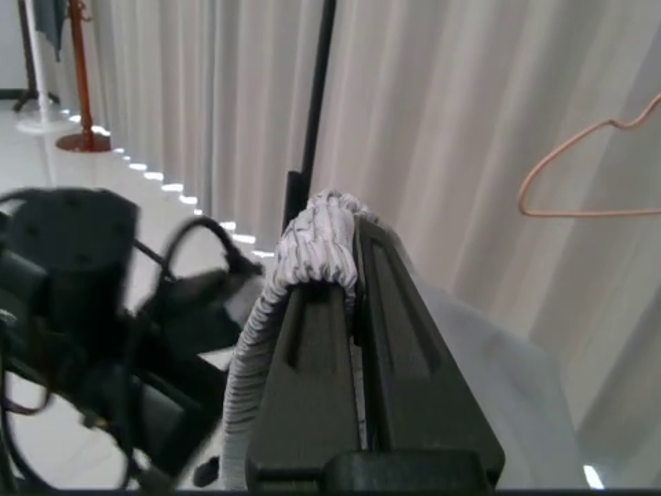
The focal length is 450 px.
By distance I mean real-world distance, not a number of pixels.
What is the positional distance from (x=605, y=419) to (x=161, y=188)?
7.615 feet

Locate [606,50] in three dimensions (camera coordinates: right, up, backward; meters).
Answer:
(0.594, 0.426, -0.988)

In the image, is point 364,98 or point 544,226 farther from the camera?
point 364,98

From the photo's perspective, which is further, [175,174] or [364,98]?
[175,174]

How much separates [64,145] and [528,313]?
124.07 inches

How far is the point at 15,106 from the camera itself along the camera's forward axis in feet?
12.45

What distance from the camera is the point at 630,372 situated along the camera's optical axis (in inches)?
43.47

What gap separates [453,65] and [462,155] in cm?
24.4

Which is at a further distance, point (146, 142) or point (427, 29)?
point (146, 142)

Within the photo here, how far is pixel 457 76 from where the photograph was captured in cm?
123.6

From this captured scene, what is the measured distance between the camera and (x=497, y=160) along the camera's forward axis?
1210 millimetres

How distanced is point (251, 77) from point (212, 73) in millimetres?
267

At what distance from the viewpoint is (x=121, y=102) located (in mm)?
2885

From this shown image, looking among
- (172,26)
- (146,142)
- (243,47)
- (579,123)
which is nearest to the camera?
(579,123)

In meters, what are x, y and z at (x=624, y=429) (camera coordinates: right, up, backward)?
(0.737, -0.455, -1.150)

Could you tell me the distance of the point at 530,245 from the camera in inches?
47.93

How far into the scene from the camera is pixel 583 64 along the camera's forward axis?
3.373 feet

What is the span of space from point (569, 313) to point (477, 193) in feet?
1.29

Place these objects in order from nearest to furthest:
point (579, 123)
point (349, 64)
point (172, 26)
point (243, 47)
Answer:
point (579, 123)
point (349, 64)
point (243, 47)
point (172, 26)

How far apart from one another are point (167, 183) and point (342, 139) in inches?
56.12

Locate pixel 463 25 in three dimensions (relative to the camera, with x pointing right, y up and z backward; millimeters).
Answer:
(348, 584, -1190)

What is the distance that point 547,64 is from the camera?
3.510 feet

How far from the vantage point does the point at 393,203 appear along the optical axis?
152.4 cm
